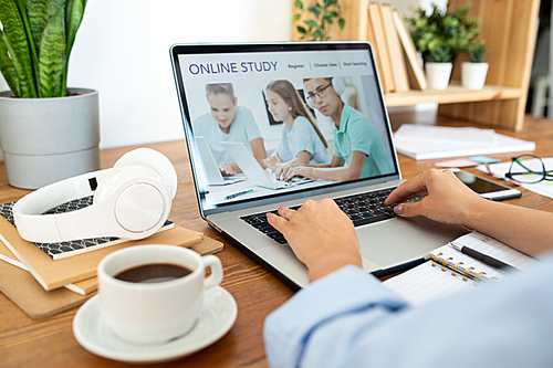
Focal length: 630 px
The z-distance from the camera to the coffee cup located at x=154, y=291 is 0.54 metres.
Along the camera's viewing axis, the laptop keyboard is 0.87 metres out.
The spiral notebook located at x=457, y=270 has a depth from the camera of 0.69 metres.
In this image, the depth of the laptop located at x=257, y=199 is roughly 0.88 metres.
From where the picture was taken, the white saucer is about 0.54 metres away.
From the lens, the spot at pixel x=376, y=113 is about 1.03 metres away.
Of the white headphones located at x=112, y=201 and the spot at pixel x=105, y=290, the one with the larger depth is the white headphones located at x=112, y=201.
